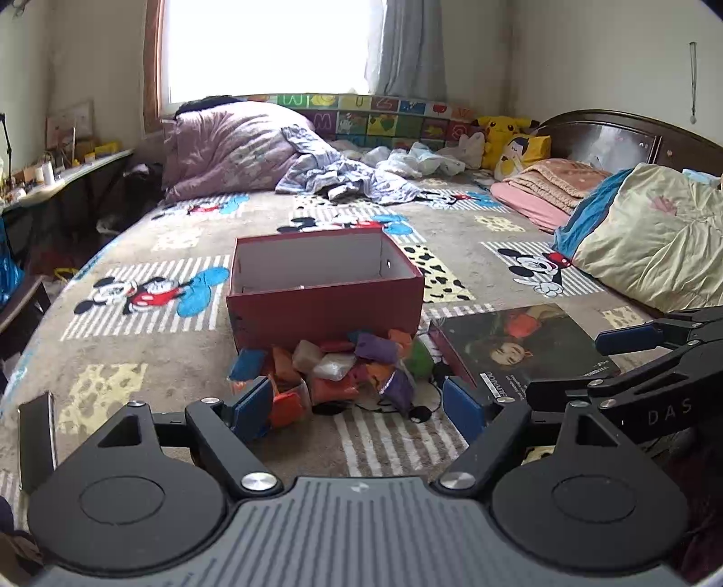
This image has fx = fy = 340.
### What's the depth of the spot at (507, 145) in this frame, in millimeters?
roughly 1634 mm

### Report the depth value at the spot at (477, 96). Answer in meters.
roughly 1.788 m

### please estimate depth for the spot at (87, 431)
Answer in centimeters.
roughly 31.1 cm

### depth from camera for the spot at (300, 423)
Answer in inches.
roughly 15.0 in

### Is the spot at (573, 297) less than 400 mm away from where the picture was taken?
no

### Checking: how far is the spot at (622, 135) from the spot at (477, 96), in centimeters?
roughly 103.3 cm

